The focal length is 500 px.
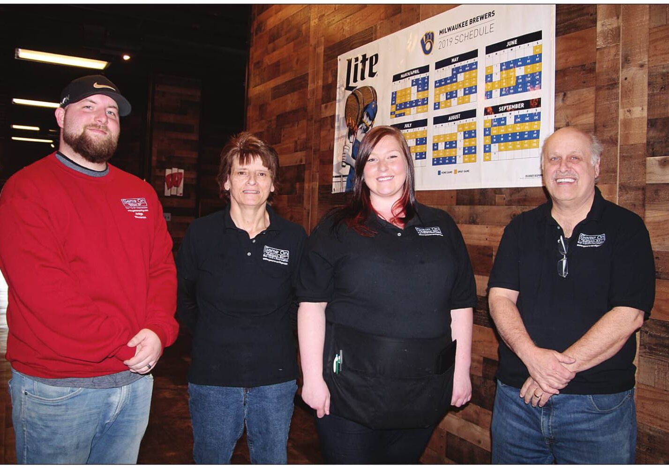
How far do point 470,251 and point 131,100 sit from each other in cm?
998

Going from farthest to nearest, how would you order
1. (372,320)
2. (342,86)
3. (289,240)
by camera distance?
(342,86), (289,240), (372,320)

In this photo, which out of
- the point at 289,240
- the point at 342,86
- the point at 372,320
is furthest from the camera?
the point at 342,86

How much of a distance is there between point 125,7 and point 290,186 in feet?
12.4

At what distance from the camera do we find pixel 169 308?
6.18 feet

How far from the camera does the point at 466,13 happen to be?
2.62 metres

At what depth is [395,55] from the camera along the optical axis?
3.08m

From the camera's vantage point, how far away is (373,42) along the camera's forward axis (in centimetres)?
327

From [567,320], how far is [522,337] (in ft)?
0.53

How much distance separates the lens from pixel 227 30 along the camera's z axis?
6.79 m

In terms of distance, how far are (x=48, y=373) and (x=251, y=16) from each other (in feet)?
13.4

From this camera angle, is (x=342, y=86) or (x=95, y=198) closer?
(x=95, y=198)

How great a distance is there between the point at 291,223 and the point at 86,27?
19.8 feet

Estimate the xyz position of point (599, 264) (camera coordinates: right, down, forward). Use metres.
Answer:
(0.92, 0.10, 1.72)

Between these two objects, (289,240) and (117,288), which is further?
(289,240)

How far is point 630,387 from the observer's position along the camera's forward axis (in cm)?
173

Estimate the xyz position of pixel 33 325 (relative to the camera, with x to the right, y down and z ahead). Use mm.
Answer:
(-947, 287, 1573)

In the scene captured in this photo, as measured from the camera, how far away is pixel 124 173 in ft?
6.57

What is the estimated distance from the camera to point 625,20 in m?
2.04

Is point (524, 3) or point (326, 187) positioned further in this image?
point (326, 187)

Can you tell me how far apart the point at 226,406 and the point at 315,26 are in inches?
119

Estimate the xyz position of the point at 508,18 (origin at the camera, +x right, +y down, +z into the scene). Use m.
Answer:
(0.84, -1.03, 2.41)

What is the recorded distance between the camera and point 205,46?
720cm
